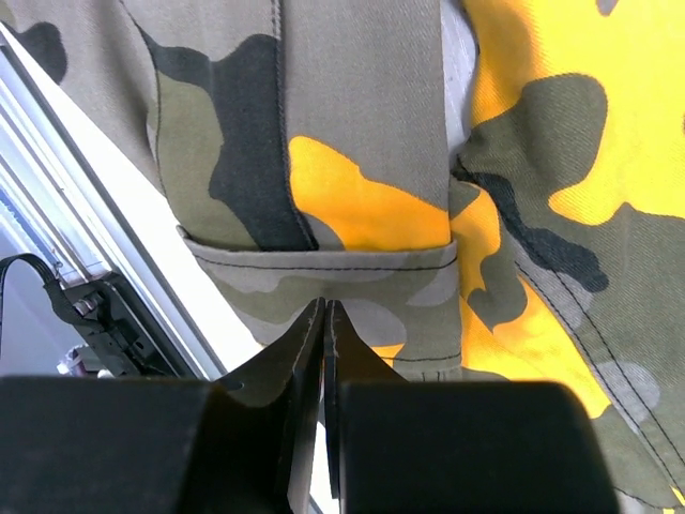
- spatial distance the trousers @ (353, 278) to the point at (436, 176): 48 millimeters
- depth at the point at (102, 256): 244 millimeters
- depth difference (the point at (261, 339) farther than the point at (436, 176)): 66 millimeters
- the point at (279, 90) depth estimate: 121 millimeters
- the point at (324, 62)/the point at (13, 132) closer to camera: the point at (324, 62)
- the point at (279, 90) / the point at (261, 339) distance: 106 millimeters
- distance camera to the trousers @ (353, 278): 148 millimeters
